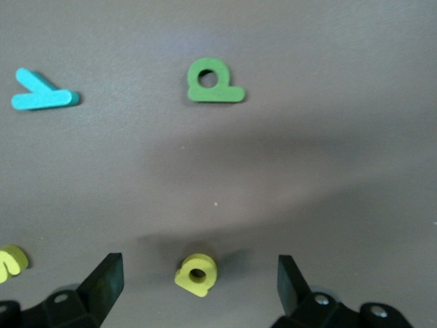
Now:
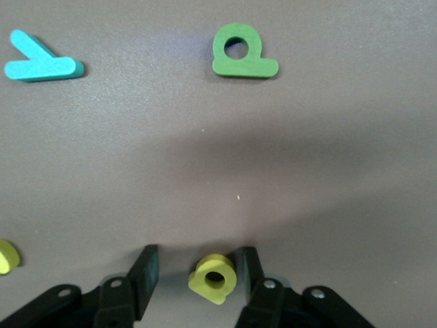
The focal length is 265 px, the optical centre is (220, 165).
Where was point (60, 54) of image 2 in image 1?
[58, 86]
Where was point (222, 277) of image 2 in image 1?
[204, 273]
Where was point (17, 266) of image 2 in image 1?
[26, 268]
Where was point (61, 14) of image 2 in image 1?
[58, 52]
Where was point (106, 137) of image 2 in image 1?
[99, 155]
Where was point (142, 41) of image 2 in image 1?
[128, 73]
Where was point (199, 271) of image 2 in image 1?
[183, 268]
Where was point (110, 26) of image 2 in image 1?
[100, 62]
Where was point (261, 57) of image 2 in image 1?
[229, 85]
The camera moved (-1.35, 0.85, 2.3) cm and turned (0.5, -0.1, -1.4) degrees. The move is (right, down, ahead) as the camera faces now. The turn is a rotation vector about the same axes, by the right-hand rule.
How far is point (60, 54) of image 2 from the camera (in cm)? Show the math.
Match in image 1: (58, 86)
Lens distortion: small
Without the rotation = (58, 86) rotated by (-0.5, 0.1, 1.4) degrees = (61, 85)
Disparity in y = 85 − 54 = 31 px
Pixels from centre = 85 − 165 = -80 px
Depth = (focal length × move down − pixels from centre × move ahead) ÷ disparity = (265 × 0.85 − (-80) × 2.3) ÷ 31 = (225.25 − (-184)) ÷ 31 = 409.25 ÷ 31 = 13.2 cm
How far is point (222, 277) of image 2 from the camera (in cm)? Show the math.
Match in image 1: (204, 273)
Lens distortion: small
Without the rotation = (204, 273) rotated by (-0.5, 0.1, 1.4) degrees = (202, 275)
Disparity in x = 202 − 222 = -20 px
Pixels from centre = 202 − 220 = -18 px
Depth = (focal length × move right − pixels from centre × move ahead) ÷ disparity = (265 × (-1.35) − (-18) × 2.3) ÷ (-20) = (-357.75 − (-41.4)) ÷ (-20) = -316.35 ÷ (-20) = 15.8 cm
